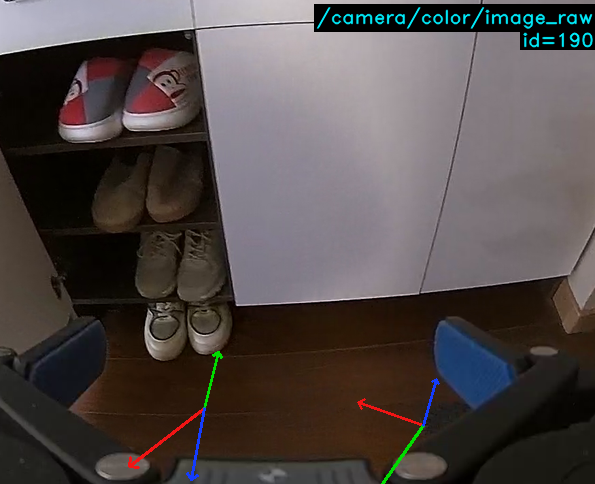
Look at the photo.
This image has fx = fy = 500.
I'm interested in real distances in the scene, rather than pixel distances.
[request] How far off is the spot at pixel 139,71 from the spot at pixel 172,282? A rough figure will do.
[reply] I'd say 44 centimeters.
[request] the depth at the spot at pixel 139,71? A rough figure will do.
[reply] It's roughly 73 centimeters from the lens.
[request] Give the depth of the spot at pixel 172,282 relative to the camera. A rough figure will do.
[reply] 101 centimeters.
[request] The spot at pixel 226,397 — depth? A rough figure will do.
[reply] I'd say 102 centimeters.
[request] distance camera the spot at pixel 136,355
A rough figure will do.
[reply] I'd say 108 centimeters.
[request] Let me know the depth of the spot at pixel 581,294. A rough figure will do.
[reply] It's about 102 centimeters away.
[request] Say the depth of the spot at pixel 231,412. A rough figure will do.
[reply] Its depth is about 100 centimeters.
